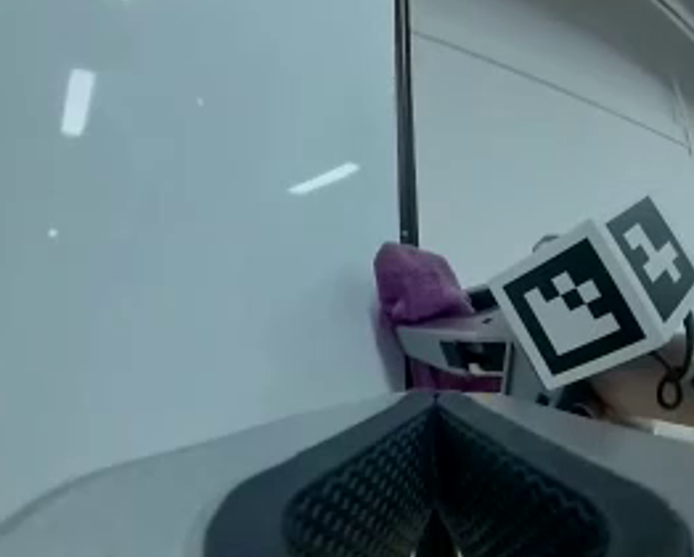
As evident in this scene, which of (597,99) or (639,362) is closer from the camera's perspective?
(639,362)

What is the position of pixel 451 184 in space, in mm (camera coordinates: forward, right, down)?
(1215, 328, -295)

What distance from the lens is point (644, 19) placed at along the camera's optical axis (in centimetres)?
192.0

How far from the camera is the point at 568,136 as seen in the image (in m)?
1.454

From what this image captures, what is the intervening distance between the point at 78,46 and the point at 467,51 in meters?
1.428

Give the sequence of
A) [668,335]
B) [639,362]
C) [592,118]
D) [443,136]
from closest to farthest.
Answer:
[668,335]
[639,362]
[443,136]
[592,118]

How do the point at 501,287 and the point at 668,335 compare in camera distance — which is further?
the point at 501,287

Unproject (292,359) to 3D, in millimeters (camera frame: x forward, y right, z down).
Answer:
(293, -39, 57)

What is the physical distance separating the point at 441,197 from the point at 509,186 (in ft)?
1.000

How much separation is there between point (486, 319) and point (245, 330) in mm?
160

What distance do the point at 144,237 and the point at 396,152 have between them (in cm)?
22.2

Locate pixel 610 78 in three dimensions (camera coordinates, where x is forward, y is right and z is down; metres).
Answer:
(1.650, 1.383, -1.035)

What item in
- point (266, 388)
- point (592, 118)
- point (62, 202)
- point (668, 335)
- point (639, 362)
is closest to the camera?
point (668, 335)

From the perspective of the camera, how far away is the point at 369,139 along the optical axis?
0.344 meters

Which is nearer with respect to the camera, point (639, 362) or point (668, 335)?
point (668, 335)

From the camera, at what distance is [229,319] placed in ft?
0.901

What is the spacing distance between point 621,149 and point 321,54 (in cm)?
189.7

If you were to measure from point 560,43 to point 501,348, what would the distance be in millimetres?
1961

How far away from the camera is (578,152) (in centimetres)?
146.9

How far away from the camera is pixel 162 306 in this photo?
255 mm

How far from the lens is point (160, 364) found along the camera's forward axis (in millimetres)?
251

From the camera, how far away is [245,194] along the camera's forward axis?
0.287m

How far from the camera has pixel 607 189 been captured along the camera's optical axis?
4.968 ft
